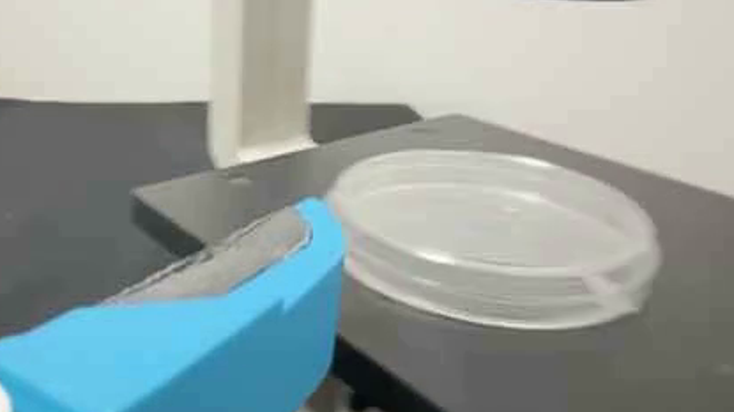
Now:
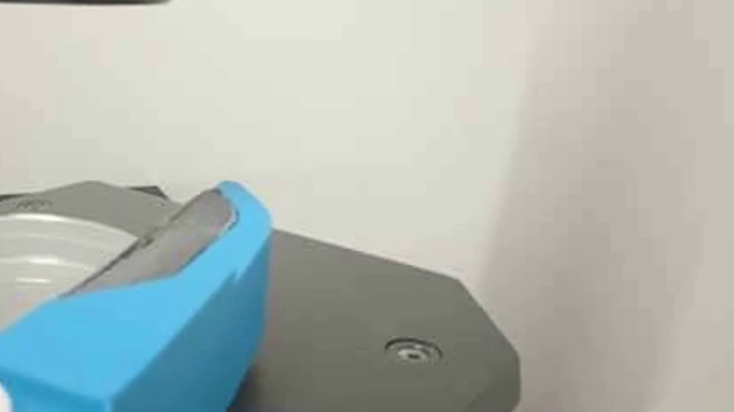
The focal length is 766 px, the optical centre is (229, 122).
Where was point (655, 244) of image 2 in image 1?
out of view
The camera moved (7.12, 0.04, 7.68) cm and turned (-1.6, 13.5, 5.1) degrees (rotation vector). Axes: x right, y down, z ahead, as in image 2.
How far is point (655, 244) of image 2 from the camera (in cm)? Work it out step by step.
Same point in image 1: out of view, so can't triangulate
Depth by eye: about 61.6 cm
